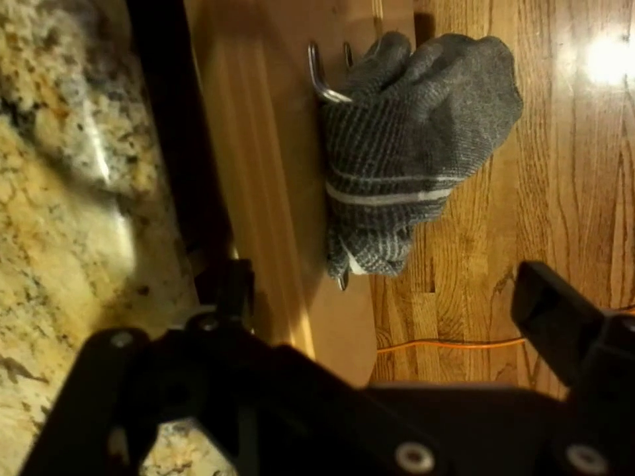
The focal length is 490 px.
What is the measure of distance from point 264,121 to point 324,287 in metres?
0.090

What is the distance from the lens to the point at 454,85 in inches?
12.02

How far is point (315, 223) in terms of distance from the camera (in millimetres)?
227

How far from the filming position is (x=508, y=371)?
3.724 ft

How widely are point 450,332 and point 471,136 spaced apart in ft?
2.904

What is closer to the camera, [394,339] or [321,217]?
[321,217]

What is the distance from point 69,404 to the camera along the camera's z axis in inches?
3.39

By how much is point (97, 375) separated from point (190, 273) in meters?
0.075

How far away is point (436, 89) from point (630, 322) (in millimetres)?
172

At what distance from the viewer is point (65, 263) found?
0.518 feet

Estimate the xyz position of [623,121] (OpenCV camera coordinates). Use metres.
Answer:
(0.548, -0.208, 0.900)

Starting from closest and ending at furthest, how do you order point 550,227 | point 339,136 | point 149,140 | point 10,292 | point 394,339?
point 149,140 < point 10,292 < point 339,136 < point 550,227 < point 394,339

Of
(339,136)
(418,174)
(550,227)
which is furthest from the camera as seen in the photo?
(550,227)

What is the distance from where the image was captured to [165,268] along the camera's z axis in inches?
6.15

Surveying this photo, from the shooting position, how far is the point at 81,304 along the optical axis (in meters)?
0.163

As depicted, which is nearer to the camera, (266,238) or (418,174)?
(266,238)

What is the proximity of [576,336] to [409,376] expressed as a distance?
3.792 ft

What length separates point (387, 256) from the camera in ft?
0.808

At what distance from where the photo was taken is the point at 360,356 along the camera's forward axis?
299 millimetres

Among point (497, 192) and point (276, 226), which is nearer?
point (276, 226)

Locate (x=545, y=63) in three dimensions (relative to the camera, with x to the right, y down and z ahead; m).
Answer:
(0.413, -0.319, 0.906)

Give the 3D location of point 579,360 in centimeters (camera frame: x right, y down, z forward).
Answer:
(6.8, 3.2, 12.9)

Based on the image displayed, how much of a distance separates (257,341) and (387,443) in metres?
0.041
